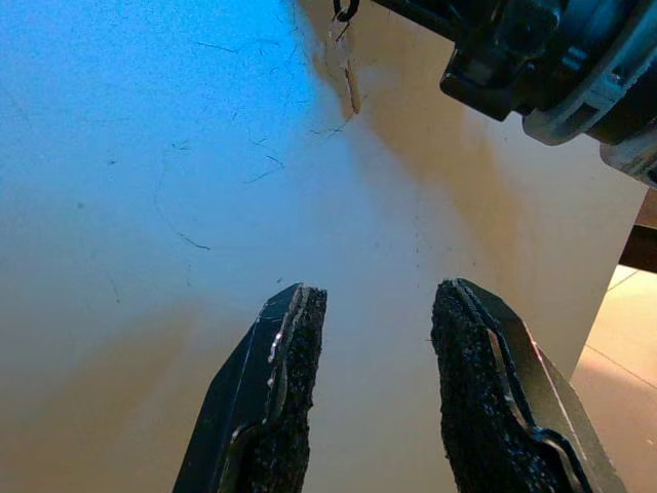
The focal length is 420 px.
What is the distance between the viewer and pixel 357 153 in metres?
0.205

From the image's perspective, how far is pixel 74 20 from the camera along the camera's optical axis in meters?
0.131

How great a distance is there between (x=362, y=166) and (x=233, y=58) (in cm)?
8.0

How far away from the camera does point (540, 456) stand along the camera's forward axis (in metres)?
0.060

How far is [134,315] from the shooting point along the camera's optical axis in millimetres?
176

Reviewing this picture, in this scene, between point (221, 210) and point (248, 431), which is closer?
point (248, 431)

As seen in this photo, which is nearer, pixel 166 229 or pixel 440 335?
pixel 440 335

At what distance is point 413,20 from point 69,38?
11.1 cm

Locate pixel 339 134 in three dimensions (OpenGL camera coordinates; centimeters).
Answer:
(0.3, 5.2, -19.6)

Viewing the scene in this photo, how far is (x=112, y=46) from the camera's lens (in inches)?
5.44

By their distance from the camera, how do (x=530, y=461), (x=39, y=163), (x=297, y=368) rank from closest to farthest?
1. (x=530, y=461)
2. (x=297, y=368)
3. (x=39, y=163)

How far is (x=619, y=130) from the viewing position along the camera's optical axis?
134mm

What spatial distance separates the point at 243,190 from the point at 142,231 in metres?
0.044

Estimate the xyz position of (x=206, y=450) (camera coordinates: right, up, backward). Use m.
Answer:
(-0.019, -0.031, -0.063)

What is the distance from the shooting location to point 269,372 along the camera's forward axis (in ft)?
0.239

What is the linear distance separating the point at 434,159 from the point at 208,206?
12.7 centimetres

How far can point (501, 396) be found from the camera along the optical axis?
0.069m
